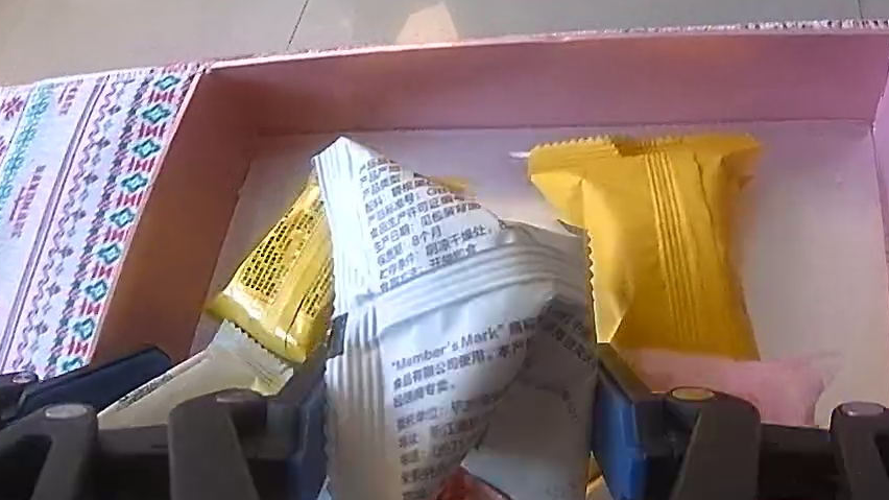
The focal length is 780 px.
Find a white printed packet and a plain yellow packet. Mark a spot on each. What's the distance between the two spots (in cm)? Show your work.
White printed packet: pixel (465, 356), depth ~ 11.1 cm
Plain yellow packet: pixel (651, 205), depth ~ 20.0 cm
Offset across the image ~ 5.3 cm
Depth offset = 20.0 - 11.1 = 8.9 cm
Total distance = sqrt(offset across the image**2 + depth offset**2) = sqrt(5.3**2 + 8.9**2) = 10.4 cm
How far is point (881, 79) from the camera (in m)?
0.224
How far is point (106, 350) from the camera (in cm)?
23.5
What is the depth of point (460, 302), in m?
0.114
